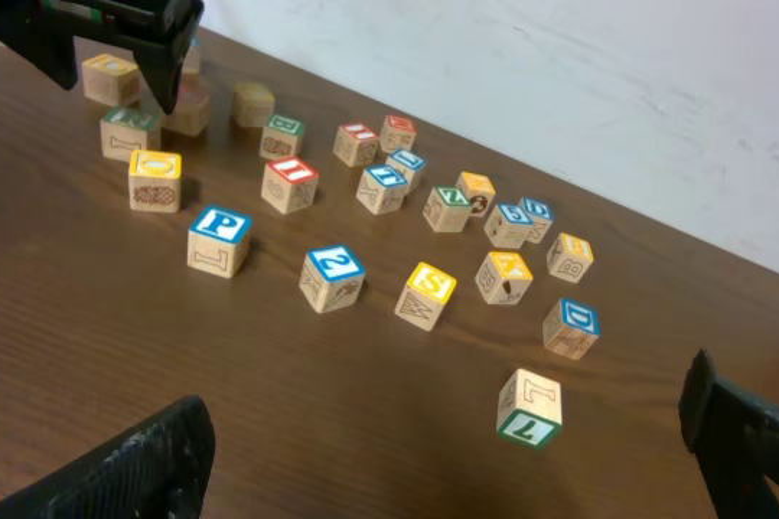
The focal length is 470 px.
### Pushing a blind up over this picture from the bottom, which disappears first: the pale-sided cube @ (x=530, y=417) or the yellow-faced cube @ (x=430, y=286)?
The pale-sided cube.

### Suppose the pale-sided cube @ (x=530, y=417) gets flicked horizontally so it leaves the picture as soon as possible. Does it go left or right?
Right.

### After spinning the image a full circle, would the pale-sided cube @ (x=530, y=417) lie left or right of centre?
Right.

